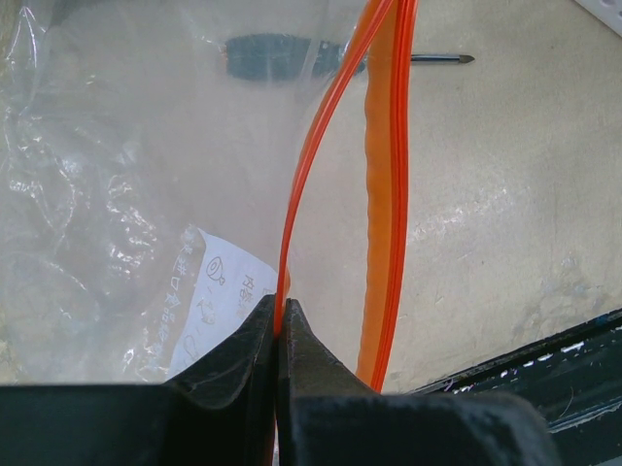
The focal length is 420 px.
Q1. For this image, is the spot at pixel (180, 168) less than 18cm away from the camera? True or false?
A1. false

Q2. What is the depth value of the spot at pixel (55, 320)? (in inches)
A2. The distance from the camera to the spot at pixel (55, 320) is 11.7in.

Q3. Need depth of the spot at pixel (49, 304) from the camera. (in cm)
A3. The spot at pixel (49, 304) appears at a camera distance of 29.5cm.

